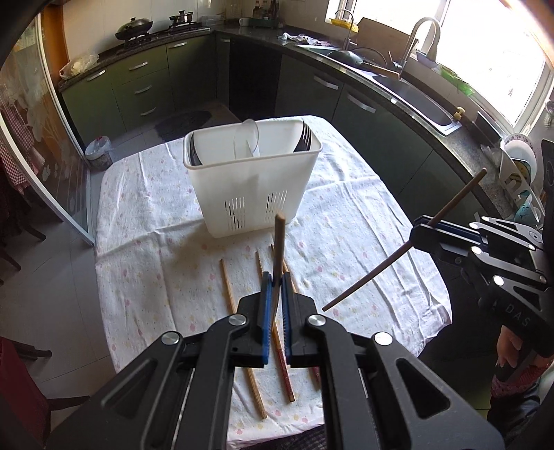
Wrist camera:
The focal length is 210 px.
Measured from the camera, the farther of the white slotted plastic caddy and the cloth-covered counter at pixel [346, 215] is the cloth-covered counter.
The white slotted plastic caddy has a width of 5.3 inches.
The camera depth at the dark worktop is 19.6 inches.
